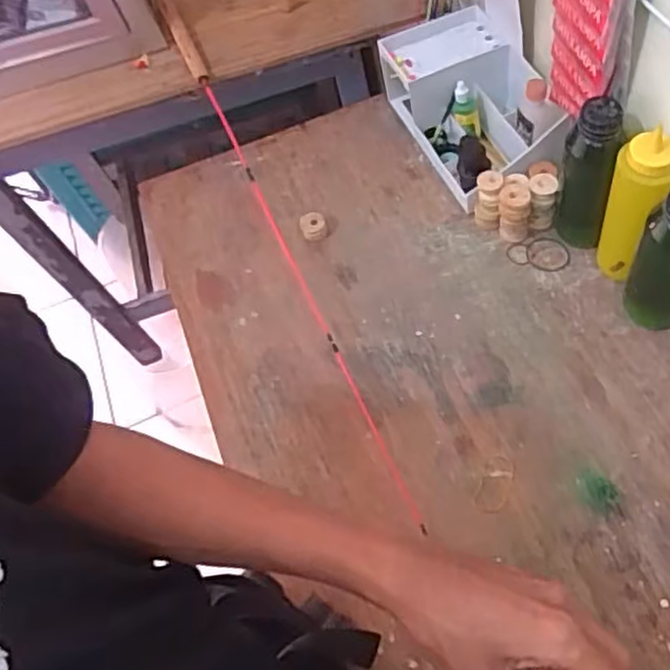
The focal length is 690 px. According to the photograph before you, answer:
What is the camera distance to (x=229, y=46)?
89.9 cm

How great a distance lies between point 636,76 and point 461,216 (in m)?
0.268

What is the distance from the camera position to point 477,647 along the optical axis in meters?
0.375

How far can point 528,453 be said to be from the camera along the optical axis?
25.68 inches

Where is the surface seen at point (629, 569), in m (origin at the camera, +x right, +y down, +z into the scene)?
(0.258, 0.200, 0.591)

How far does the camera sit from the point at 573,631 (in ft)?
1.205

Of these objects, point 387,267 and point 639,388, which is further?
point 387,267

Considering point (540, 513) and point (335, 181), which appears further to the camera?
point (335, 181)

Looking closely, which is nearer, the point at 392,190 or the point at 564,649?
the point at 564,649

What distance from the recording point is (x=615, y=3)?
51.5cm

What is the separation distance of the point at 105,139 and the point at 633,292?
705 mm

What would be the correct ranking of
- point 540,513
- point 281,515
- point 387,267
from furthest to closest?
point 387,267
point 540,513
point 281,515

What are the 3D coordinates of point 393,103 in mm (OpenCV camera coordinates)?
(82, -317, 899)

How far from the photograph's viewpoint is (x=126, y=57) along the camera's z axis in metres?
0.886

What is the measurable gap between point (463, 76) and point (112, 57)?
0.438 meters

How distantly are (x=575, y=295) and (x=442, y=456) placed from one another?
22.3cm

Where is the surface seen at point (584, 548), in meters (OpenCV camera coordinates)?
(0.223, 0.184, 0.605)

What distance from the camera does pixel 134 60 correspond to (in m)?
0.884

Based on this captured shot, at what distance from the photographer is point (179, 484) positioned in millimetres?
432

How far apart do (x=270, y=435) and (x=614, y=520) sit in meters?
0.338

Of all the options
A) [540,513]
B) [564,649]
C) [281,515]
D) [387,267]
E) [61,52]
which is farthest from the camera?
[61,52]

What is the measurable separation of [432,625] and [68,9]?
0.826 meters

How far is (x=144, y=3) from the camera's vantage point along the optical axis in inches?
34.05
